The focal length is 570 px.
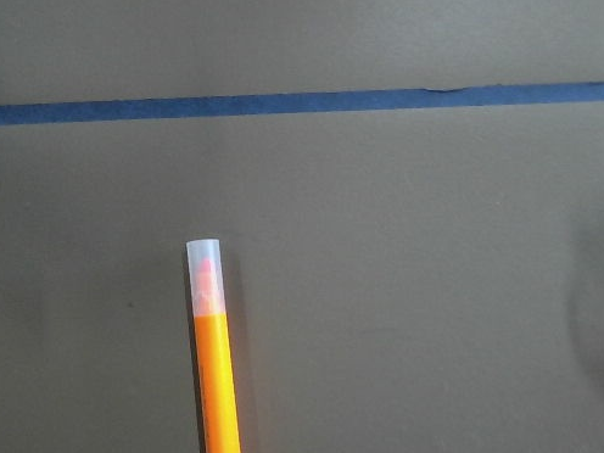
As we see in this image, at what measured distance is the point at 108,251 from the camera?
0.27 metres

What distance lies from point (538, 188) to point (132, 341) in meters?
0.21

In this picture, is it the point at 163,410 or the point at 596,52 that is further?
the point at 596,52

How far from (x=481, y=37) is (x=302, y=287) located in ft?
0.52

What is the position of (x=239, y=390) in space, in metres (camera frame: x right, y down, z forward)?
(-0.030, 0.078, 0.267)

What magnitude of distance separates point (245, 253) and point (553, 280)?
5.99 inches

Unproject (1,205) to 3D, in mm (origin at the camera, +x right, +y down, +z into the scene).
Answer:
(-145, -10, 268)

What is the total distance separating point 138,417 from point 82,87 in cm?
16.3

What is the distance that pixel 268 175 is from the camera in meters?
0.28

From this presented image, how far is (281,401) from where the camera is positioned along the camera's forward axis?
0.27 metres

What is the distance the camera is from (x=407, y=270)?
0.28 metres

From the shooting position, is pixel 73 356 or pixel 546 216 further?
pixel 546 216

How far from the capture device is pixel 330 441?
0.875 feet

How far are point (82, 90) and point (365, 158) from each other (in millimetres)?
144

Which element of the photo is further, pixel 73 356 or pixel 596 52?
pixel 596 52

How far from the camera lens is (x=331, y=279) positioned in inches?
10.87

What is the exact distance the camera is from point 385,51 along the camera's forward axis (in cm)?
29.1

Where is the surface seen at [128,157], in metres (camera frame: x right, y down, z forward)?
(-0.085, -0.034, 0.276)

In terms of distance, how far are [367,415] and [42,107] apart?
218 mm

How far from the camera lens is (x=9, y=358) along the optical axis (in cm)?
26.0

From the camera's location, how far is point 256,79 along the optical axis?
0.934 ft
